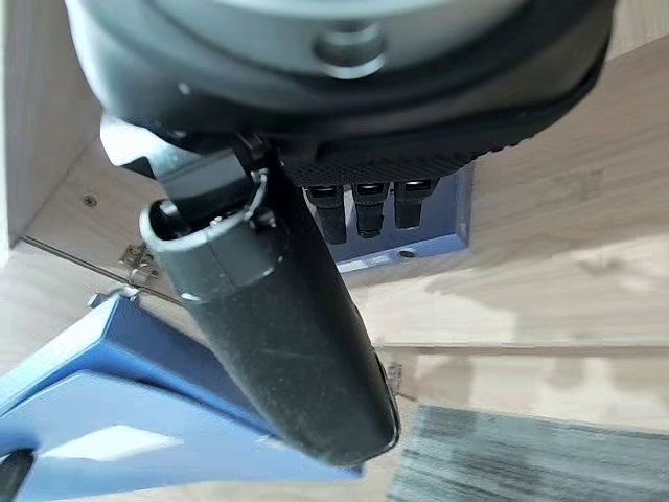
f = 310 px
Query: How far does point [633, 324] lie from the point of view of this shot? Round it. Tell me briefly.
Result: Roughly 24 cm from the viewpoint.
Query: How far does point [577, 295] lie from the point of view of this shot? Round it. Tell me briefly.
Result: Roughly 27 cm from the viewpoint.
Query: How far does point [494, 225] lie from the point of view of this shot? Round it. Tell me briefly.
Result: Roughly 36 cm from the viewpoint.
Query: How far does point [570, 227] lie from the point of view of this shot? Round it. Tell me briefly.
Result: Roughly 30 cm from the viewpoint.
